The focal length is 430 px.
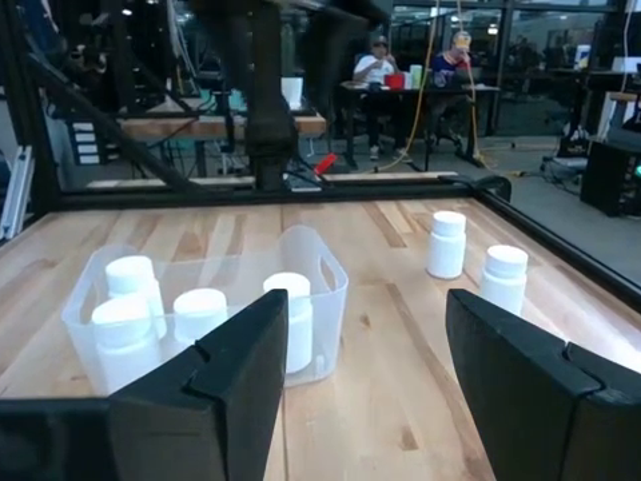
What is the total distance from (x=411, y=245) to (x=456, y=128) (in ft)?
15.157

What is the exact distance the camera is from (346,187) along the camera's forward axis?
810 millimetres

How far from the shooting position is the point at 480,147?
16.917 ft

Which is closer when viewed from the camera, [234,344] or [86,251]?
[234,344]

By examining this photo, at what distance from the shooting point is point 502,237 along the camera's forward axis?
2.046ft

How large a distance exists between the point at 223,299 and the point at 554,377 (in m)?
0.274

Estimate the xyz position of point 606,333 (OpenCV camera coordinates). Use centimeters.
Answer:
(27.1, 8.8, 39.8)

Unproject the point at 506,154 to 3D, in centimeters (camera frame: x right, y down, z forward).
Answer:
(215.6, -99.6, 492.9)

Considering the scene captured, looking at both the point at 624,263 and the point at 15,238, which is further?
the point at 624,263

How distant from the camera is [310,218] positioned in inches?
27.37

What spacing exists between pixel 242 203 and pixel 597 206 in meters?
3.362

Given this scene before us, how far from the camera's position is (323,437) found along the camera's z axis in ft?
0.966

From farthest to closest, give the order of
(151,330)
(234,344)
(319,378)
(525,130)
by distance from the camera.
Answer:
1. (525,130)
2. (319,378)
3. (151,330)
4. (234,344)

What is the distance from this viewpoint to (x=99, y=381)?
319 millimetres

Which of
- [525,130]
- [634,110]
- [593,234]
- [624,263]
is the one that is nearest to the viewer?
[624,263]

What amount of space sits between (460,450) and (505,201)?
541 mm

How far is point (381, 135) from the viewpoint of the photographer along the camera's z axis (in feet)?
15.300

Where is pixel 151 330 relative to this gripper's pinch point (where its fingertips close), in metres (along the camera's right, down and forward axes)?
(-0.127, 0.042, 0.184)

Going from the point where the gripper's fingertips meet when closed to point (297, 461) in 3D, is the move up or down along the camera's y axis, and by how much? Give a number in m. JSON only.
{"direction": "down", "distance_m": 0.123}

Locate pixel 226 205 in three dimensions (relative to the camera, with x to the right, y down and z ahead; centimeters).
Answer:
(-16.0, -6.1, 74.7)

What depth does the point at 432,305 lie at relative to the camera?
0.452m

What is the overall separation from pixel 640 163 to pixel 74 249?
3502mm

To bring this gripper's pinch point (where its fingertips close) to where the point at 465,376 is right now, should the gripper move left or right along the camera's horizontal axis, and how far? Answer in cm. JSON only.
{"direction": "right", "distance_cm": 1.8}

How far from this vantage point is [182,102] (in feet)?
5.932

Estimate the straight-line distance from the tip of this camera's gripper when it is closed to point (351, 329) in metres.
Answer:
0.310

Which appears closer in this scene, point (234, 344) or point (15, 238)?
point (234, 344)

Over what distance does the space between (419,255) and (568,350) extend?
502mm
